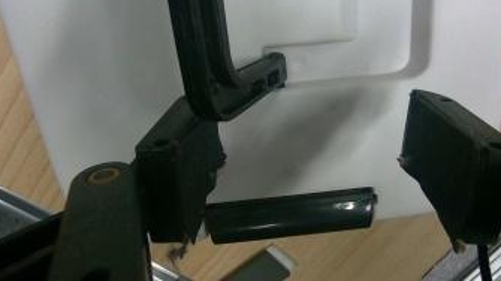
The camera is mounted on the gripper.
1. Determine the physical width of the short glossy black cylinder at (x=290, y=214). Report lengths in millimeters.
17 mm
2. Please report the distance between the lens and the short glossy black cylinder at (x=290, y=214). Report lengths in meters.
0.133 m
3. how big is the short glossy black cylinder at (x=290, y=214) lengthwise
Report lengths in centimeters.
6.9 cm
